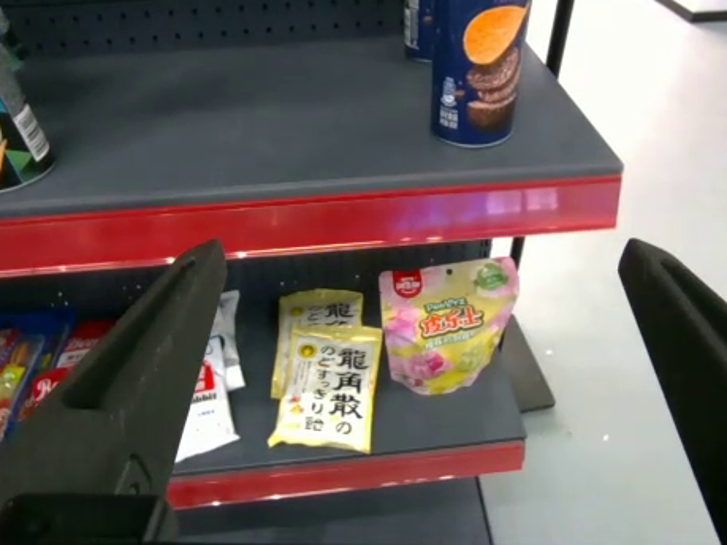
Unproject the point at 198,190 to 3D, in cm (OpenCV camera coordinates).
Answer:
(-11.5, -5.7, 36.8)

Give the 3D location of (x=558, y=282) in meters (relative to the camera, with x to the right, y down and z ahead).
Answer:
(0.612, 0.033, 1.599)

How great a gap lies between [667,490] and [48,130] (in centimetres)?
136.5

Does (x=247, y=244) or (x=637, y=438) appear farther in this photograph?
(x=637, y=438)

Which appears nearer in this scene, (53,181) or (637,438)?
(53,181)

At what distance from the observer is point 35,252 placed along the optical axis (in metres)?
0.36

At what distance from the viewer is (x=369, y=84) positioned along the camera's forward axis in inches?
19.85

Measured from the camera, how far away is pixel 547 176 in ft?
1.25

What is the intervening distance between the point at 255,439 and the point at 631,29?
326.2 cm

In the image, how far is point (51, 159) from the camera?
0.41m

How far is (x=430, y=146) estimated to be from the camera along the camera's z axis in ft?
1.34

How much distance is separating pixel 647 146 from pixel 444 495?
5.945 feet

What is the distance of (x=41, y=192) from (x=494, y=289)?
1.615 ft

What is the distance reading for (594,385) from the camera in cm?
134.8

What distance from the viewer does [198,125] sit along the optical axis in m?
0.45

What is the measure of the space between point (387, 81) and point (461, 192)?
18.9 centimetres

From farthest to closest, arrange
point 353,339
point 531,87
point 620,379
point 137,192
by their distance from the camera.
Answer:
1. point 620,379
2. point 353,339
3. point 531,87
4. point 137,192

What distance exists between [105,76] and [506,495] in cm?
110.3

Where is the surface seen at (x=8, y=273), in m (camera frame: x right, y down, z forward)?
(-0.247, 0.001, 0.366)

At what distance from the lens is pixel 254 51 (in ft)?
1.90

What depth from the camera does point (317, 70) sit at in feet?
1.75

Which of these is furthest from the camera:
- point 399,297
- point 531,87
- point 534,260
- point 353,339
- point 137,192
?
point 534,260

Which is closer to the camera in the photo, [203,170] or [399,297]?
[203,170]
